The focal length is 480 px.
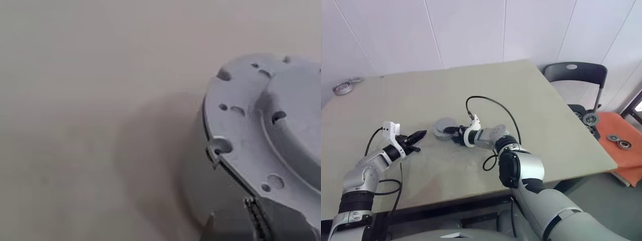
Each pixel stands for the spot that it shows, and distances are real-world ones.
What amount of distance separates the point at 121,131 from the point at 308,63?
2.89 inches

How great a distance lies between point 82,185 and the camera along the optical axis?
0.147 meters

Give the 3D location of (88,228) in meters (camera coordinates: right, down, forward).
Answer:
(-0.020, 0.031, 0.137)

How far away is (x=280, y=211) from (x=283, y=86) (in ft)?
0.257

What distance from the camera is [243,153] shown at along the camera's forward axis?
133 mm

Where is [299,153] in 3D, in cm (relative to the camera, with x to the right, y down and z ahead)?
(4.0, 0.9, 13.3)

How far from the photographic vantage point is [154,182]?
157mm

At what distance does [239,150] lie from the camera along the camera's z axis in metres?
0.134

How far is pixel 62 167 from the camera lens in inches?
5.90

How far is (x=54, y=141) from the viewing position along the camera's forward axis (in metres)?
0.156

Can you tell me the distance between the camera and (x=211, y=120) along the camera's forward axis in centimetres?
14.0

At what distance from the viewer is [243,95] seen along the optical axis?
15.3 cm

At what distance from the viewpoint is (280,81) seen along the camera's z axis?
0.512ft

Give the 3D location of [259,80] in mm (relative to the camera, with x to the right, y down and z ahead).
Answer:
(34, -14, 163)
